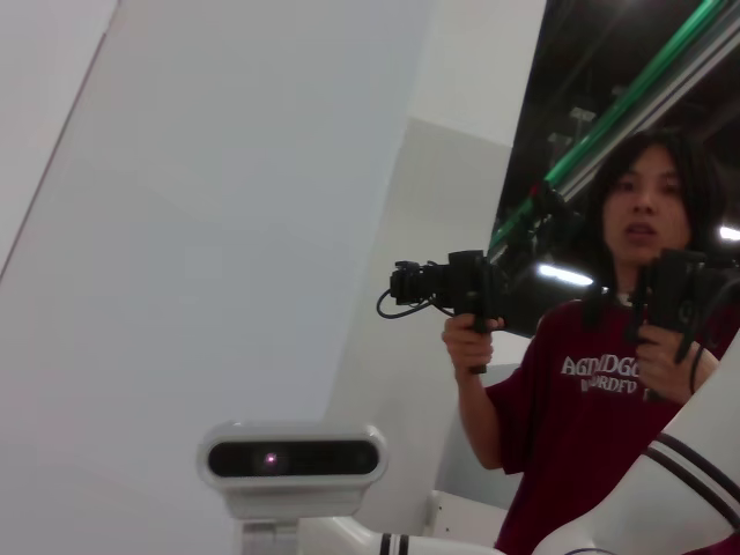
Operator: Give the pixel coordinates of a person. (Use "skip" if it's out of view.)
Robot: column 601, row 382
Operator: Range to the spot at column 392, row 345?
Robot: 195 cm.
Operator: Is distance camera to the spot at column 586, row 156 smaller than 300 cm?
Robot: No.
